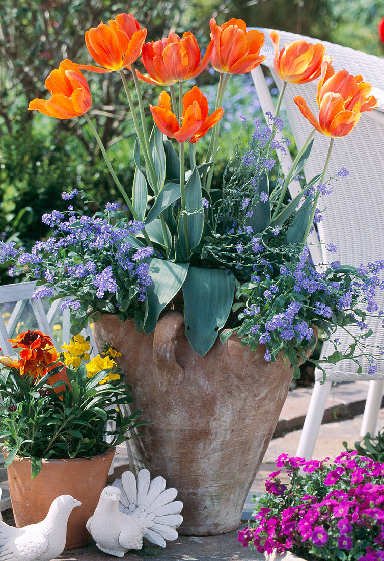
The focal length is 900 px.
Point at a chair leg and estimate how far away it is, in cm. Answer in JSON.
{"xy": [313, 419], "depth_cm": 172.5}
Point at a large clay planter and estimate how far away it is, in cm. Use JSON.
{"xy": [199, 415], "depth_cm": 147.7}
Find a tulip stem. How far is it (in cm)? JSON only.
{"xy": [115, 178], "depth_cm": 152.0}
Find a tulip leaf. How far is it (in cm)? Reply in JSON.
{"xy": [191, 214], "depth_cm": 148.4}
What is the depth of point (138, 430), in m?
1.539
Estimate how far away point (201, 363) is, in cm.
146.6
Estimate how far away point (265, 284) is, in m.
1.416
